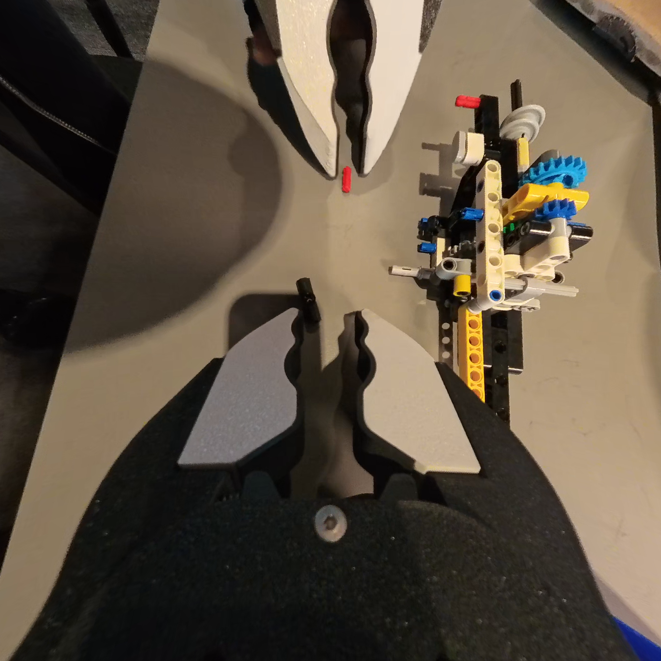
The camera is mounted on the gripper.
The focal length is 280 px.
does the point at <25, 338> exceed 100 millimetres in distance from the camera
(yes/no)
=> yes
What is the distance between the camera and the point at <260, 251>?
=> 155 millimetres
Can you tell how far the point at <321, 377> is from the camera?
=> 143 millimetres
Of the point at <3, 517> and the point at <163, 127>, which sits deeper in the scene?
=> the point at <163, 127>
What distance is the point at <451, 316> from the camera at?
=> 149 millimetres
